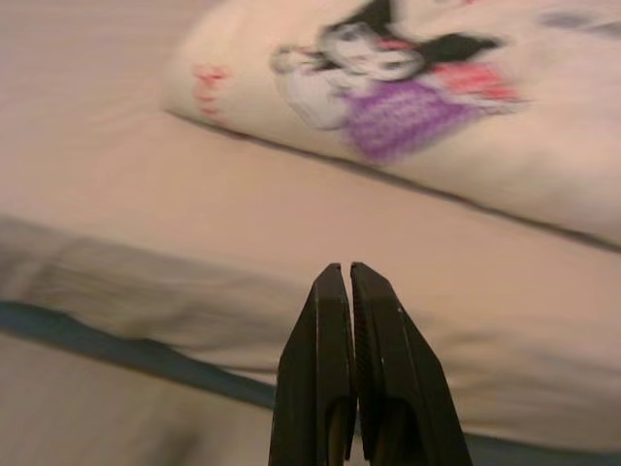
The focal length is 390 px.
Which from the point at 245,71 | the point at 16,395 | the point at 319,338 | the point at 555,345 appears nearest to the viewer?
the point at 319,338

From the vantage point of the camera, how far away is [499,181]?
15.51 inches

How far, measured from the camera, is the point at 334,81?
43.9cm

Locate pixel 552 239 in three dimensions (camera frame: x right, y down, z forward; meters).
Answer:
(0.246, 0.010, 0.395)

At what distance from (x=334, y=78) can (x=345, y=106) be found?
0.04m

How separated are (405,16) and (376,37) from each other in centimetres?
6.5

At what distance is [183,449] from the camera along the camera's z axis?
78.9 centimetres

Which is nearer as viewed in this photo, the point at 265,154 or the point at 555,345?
the point at 555,345

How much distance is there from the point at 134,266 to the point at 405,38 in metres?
0.42

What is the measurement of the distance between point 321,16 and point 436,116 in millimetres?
222

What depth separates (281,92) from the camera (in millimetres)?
458

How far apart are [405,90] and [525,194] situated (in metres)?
0.16

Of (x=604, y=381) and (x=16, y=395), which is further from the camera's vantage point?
(x=16, y=395)

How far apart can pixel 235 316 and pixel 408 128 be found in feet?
0.90

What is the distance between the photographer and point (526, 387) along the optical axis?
0.36 metres

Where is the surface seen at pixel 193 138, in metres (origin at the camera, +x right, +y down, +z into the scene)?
(-0.149, -0.117, 0.506)

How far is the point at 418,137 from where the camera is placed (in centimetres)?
40.5

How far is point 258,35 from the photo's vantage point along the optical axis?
1.622 feet

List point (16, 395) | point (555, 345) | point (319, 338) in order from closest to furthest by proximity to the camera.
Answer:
1. point (319, 338)
2. point (555, 345)
3. point (16, 395)

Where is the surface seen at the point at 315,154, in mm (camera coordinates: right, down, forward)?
(8, -91, 480)

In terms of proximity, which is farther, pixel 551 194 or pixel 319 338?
pixel 551 194

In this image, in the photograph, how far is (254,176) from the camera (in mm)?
457

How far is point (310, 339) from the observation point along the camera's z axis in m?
0.08
